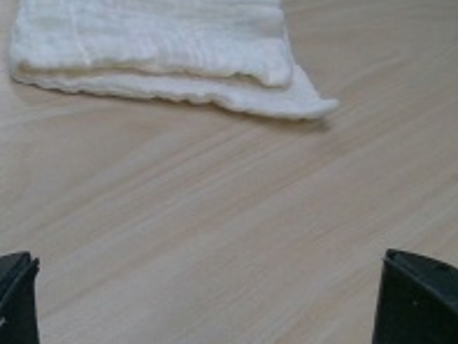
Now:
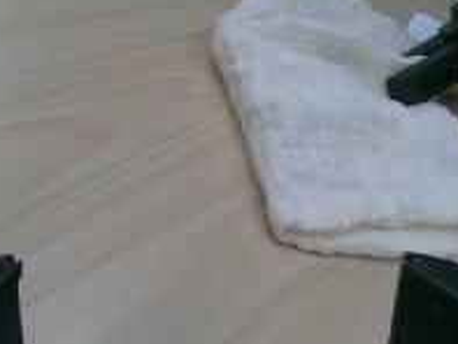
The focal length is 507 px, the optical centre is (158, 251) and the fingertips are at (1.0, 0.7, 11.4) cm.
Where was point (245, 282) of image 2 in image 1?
[299, 278]
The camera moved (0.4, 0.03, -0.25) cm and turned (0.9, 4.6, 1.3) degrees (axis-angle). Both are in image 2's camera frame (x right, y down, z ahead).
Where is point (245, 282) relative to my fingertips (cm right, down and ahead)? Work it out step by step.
Match in image 1: (299, 278)
Lens distortion: small
Without the rotation = (299, 278) rotated by (-0.9, -4.6, -1.3) degrees = (257, 283)
Disparity in x = 257 - 245 = 12 px
Pixels from centre = 257 - 158 = 99 px
Depth = (focal length * move right - pixels from centre * move ahead) / disparity = (507 * 0.4 - 99 * (-0.25)) / 12 = (202.8 - (-24.75)) / 12 = 227.55 / 12 = 19.0 cm
Right of the camera = (x - centre x) * depth / focal length = (245 - 158) * 19.0 / 507 = 3.3 cm
Down from the camera = (y - centre y) * depth / focal length = (282 - 251) * 19.0 / 507 = 1.2 cm
Offset = (right, down, depth) - fingertips = (3.3, 1.2, 19.0) - (1.0, 0.7, 11.4) = (2.3, 0.5, 7.6) cm
Between the fingers? no
